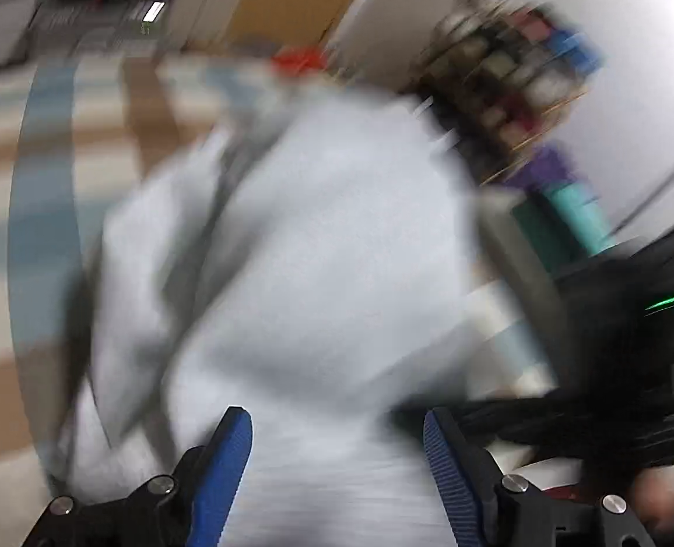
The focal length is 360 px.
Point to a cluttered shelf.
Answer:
(512, 73)

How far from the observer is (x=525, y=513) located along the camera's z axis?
0.191ft

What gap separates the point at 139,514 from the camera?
58 millimetres

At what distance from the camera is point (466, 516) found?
2.77 inches

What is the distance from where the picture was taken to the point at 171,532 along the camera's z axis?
5.7 centimetres

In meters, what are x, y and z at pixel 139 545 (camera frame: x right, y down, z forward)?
(-0.041, 0.054, 0.048)

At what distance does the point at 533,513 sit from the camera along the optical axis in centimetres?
5.8

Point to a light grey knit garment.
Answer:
(306, 278)

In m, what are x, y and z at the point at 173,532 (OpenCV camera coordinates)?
(-0.037, 0.056, 0.057)

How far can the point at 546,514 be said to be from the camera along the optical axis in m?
0.06

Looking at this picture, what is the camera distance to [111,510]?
5.9cm

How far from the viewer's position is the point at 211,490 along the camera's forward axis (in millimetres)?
73
